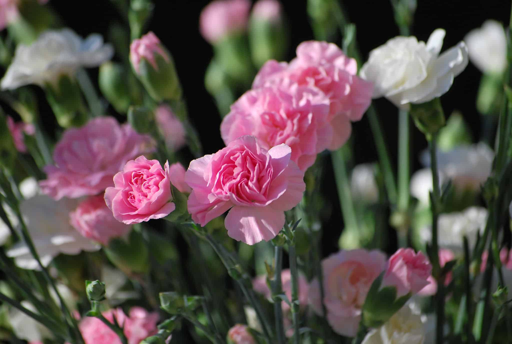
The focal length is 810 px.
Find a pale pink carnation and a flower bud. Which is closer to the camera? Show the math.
Pale pink carnation: pixel (326, 80), depth ≈ 34.2 cm
Flower bud: pixel (155, 68), depth ≈ 37.9 cm
Comparison: 34.2 < 37.9
Answer: pale pink carnation
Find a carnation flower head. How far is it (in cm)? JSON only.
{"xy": [245, 189], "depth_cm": 29.5}
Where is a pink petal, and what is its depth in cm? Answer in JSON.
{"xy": [254, 224], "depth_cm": 29.5}
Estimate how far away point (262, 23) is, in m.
0.522
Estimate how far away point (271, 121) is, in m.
0.328
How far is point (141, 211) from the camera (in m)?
0.296
